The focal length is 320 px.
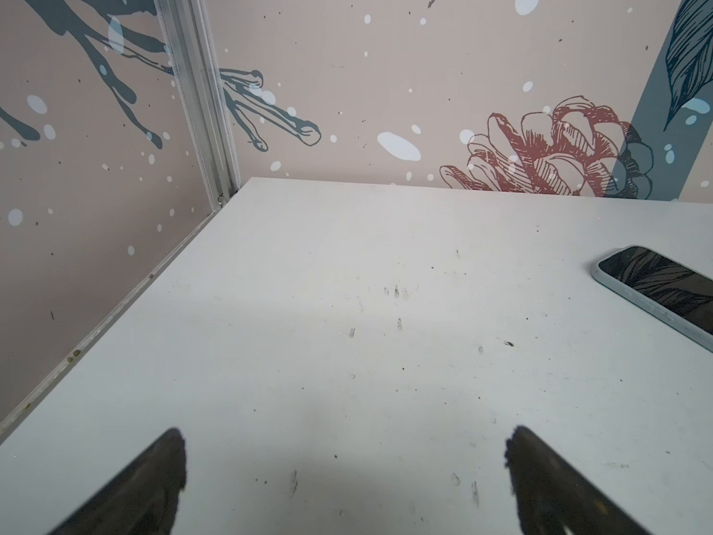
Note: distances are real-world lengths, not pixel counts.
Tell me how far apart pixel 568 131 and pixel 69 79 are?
54.7 cm

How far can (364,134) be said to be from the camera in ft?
1.486

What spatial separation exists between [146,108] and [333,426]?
38.6 centimetres

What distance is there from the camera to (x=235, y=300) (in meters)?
0.291

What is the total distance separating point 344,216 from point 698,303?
1.081 feet

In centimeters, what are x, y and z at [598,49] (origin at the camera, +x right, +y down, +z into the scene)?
(27.3, -23.1, 37.1)

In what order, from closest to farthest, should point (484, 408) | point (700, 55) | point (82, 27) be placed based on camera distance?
point (484, 408), point (82, 27), point (700, 55)

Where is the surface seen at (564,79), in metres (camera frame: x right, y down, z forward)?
(0.248, -0.210, 0.390)

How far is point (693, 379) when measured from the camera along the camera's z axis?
0.770 ft

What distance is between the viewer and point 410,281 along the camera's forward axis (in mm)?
312

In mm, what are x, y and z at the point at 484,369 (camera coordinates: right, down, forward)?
(91, 68, 239)

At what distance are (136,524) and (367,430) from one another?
14.7 cm

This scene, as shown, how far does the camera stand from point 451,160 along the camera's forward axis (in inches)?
17.93

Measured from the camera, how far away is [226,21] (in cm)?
39.8

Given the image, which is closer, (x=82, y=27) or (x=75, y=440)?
(x=75, y=440)

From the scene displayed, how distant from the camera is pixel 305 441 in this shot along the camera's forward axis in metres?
0.200

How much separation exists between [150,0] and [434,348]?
1.522 ft

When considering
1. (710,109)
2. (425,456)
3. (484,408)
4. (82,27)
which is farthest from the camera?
(710,109)

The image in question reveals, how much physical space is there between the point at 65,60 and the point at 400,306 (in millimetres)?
361

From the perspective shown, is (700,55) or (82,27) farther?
(700,55)

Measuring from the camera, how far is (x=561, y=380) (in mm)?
234

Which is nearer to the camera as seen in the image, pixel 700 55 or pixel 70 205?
pixel 70 205

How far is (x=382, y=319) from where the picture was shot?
27.5 cm
